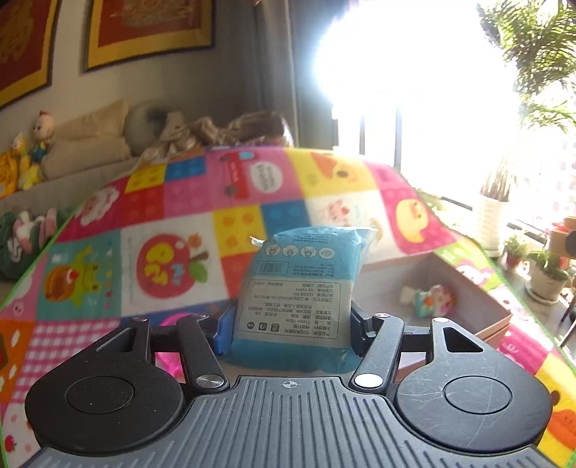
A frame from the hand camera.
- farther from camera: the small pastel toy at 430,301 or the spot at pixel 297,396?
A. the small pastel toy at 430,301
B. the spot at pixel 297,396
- A.
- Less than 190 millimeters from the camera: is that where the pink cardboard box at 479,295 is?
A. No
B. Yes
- A.
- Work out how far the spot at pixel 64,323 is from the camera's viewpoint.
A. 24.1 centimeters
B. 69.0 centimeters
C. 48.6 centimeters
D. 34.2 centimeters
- D.
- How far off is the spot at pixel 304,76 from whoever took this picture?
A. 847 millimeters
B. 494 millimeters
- A.
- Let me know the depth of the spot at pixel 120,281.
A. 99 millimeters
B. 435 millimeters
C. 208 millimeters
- B.
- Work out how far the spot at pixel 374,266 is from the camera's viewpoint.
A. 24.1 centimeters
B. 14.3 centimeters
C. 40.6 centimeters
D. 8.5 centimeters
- C.
